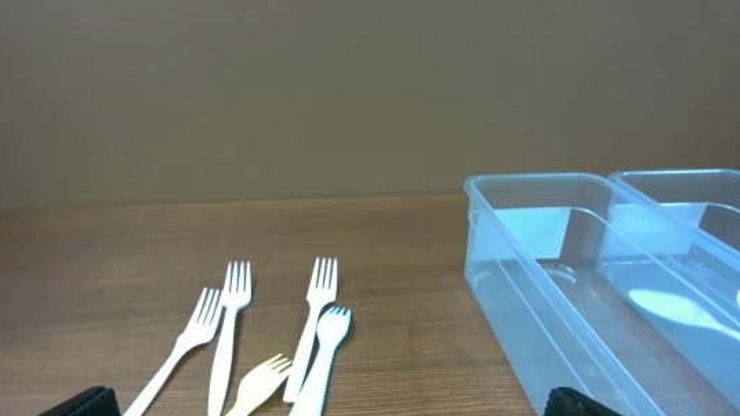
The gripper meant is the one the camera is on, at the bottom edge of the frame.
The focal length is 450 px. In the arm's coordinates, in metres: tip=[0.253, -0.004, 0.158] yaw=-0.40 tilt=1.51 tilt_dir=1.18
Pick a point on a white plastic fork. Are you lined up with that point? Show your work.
White plastic fork: pixel (198, 336)
Where the gripper would land if lowered straight down: below the picture
Gap right in the picture ≈ -0.118 m
Gap up in the picture ≈ 0.225 m
Picture right, in the arm's axes = (cos(yaw), sin(yaw)) = (cos(-0.40), sin(-0.40)) = (0.921, -0.389)
Picture up, in the arm's axes = (-sin(yaw), cos(yaw)) = (0.389, 0.921)
Move = gap right × picture right + gap up × picture up = -0.118 × (0.921, -0.389) + 0.225 × (0.389, 0.921) = (-0.021, 0.253) m
Target = tip + move = (0.253, -0.004) + (-0.021, 0.253) = (0.232, 0.249) m
Distance to move = √((-0.021)² + 0.253²) = 0.254 m
Lined up (within 0.02 m)? 0.254 ≥ 0.02, so no
